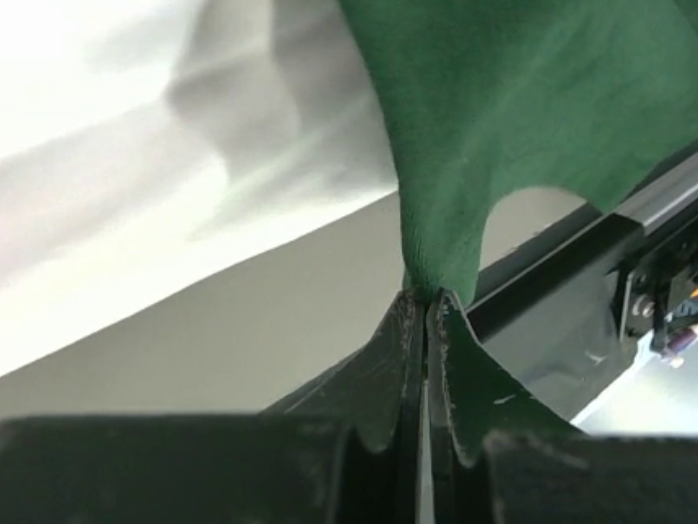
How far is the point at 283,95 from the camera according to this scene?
16.2cm

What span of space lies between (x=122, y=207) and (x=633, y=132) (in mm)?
180

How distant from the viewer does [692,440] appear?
3.2 centimetres

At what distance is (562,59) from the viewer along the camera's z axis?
174 mm

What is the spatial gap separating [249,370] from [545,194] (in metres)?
0.138

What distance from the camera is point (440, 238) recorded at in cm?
14.4

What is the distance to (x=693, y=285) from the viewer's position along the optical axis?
0.372 metres

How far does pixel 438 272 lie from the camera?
0.141 metres

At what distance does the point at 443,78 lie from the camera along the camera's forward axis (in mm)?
150

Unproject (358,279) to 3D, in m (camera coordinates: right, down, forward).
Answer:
(0.004, 0.006, 0.216)

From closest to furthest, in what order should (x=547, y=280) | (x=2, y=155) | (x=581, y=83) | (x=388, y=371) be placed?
(x=388, y=371) < (x=2, y=155) < (x=581, y=83) < (x=547, y=280)

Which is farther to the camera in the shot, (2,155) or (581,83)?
(581,83)

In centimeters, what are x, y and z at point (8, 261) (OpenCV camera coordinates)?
(-7.2, 0.0, 14.5)

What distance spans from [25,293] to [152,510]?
13.3 centimetres

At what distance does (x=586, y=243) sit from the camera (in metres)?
0.313

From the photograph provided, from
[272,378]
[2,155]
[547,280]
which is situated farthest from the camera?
[547,280]

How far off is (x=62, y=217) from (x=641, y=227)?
11.14 inches

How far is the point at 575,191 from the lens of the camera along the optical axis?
0.248 metres

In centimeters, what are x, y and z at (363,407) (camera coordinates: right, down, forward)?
(0.2, 1.8, 8.1)

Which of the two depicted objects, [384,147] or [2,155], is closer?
[2,155]

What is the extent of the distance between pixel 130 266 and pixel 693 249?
1.056 feet

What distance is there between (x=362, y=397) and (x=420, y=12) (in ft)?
0.332

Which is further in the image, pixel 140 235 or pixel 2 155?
pixel 140 235
